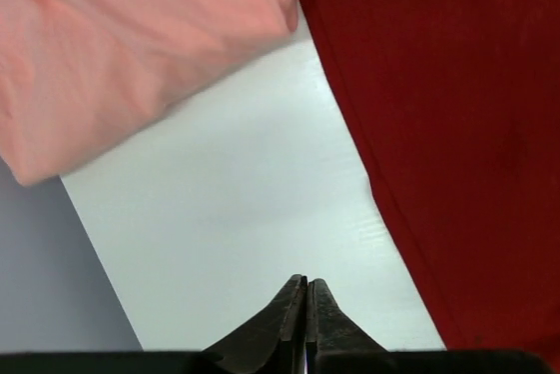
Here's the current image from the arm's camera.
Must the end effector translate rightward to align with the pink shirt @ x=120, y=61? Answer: Nope.
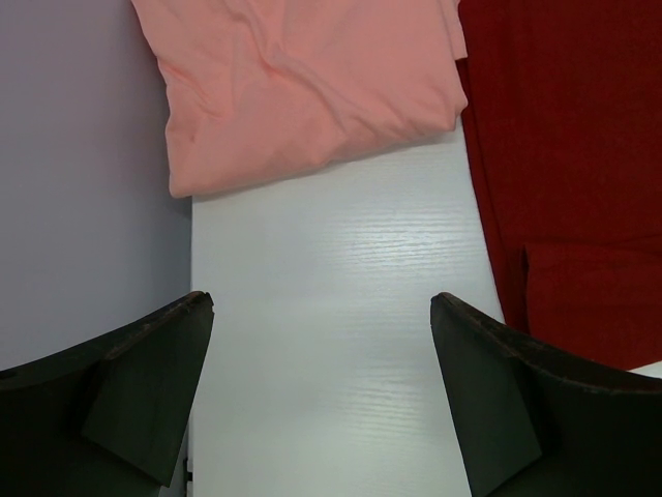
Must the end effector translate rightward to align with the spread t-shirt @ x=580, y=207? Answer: Yep.
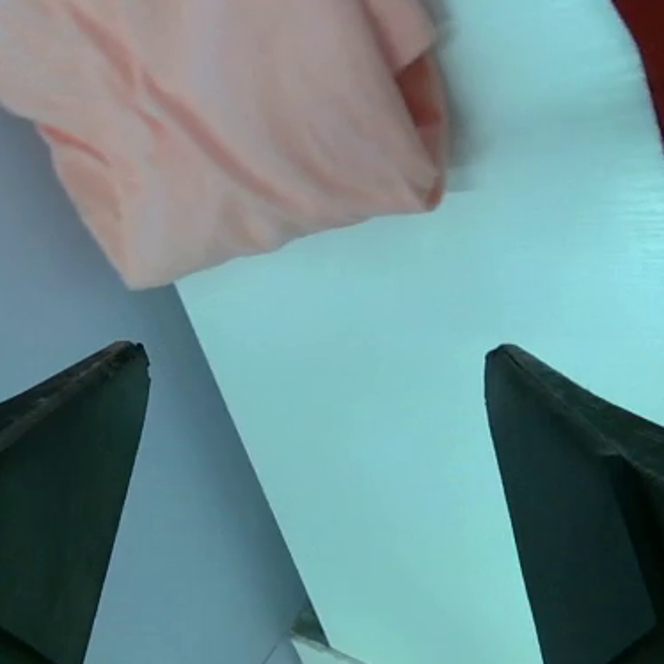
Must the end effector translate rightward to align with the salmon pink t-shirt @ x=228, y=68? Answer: Nope.
